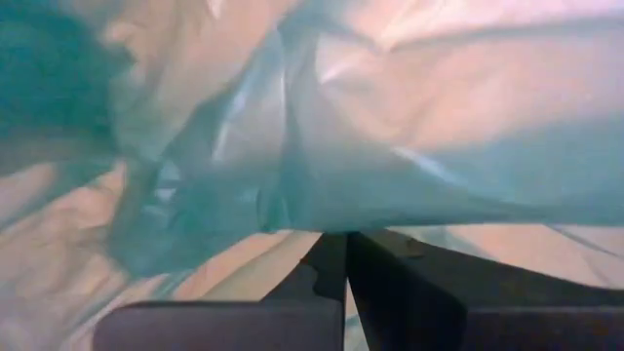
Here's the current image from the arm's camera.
- distance camera to the spot at pixel (168, 311): 3.7 centimetres
- the spot at pixel (125, 326) depth from viewpoint: 3.6 centimetres
- range delta the spot at pixel (404, 255) minus the spot at pixel (223, 310): 2.7 centimetres
- depth gap the spot at pixel (310, 267) vs the spot at pixel (163, 311): 3.5 centimetres
- camera range to the spot at pixel (289, 322): 3.6 centimetres
